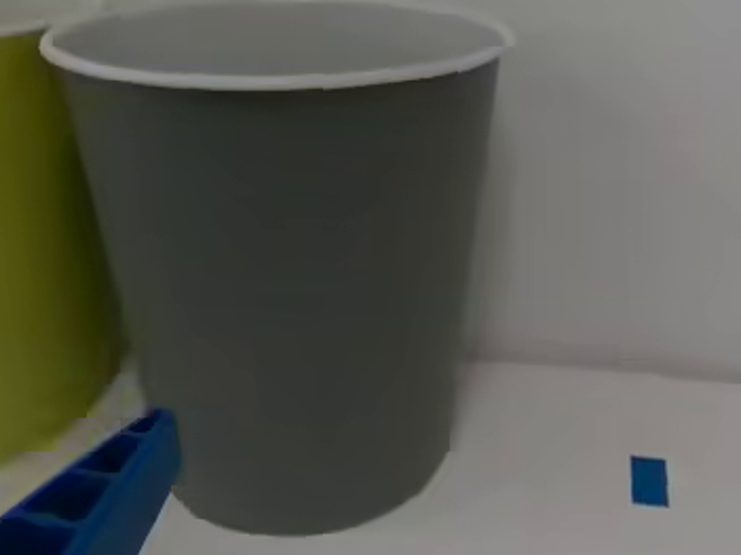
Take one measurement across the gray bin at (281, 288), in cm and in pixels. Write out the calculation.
Real size ~ 29.0 cm
Opposite edges: (266, 534), (276, 1)
Apparent size = sqrt((276 - 266)**2 + (534 - 1)**2) = 533 px
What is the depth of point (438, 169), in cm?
35.3
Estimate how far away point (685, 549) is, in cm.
40.4
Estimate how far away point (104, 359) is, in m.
0.51
